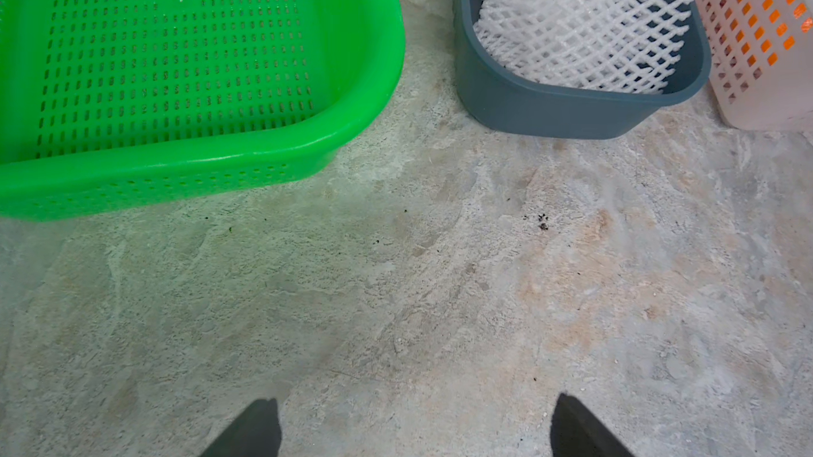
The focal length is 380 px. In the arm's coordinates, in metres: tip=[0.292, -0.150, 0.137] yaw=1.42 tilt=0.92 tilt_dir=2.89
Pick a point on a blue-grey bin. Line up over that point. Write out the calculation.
Blue-grey bin: at (537, 106)
Spot straight below the gripper: (387, 395)
Gap right in the picture ≈ 0.084 m
Gap up in the picture ≈ 0.150 m
Picture right, in the arm's axes = (cos(yaw), sin(yaw)) = (cos(1.42), sin(1.42)) = (0.150, 0.989)
Picture up, in the arm's axes = (-sin(yaw), cos(yaw)) = (-0.989, 0.150)
Move = gap right · picture right + gap up · picture up = 0.084 · (0.150, 0.989) + 0.150 · (-0.989, 0.150) = (-0.136, 0.106) m
Target = tip + move = (0.292, -0.150) + (-0.136, 0.106) = (0.156, -0.044) m
Length of the move = √((-0.136)² + 0.106²) = 0.172 m
Lined up before moving (within 0.02 m)? 0.172 ≥ 0.02, so no
